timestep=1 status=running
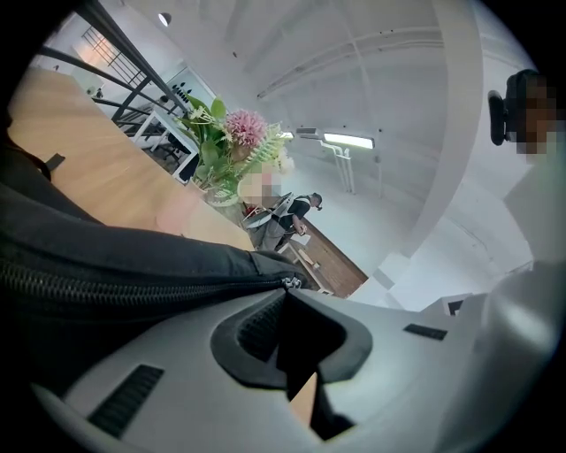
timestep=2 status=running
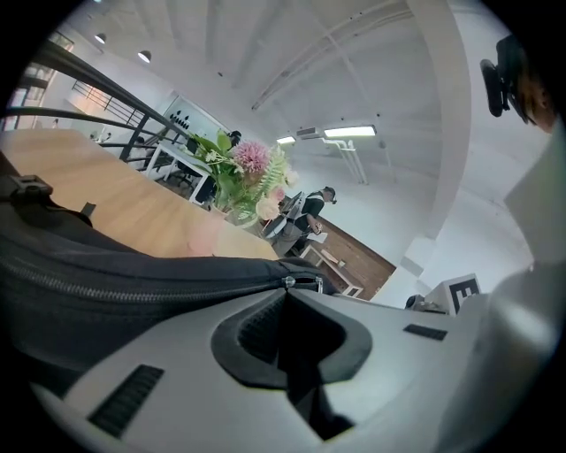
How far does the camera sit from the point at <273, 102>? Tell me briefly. The depth of the point at <273, 102> is 11 ft.
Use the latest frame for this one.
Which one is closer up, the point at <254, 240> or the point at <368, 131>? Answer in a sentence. The nearer to the camera, of the point at <254, 240> and the point at <368, 131>, is the point at <254, 240>.
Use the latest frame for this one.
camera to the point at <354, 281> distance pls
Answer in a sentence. The distance between the lens and the point at <354, 281> is 7 ft.
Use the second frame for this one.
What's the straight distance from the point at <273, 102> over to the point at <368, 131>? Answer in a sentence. From the point at <273, 102> to the point at <368, 131> it is 11 ft.
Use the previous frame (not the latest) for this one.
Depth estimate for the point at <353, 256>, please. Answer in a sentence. Relative to the camera, the point at <353, 256> sits at a depth of 8 ft.
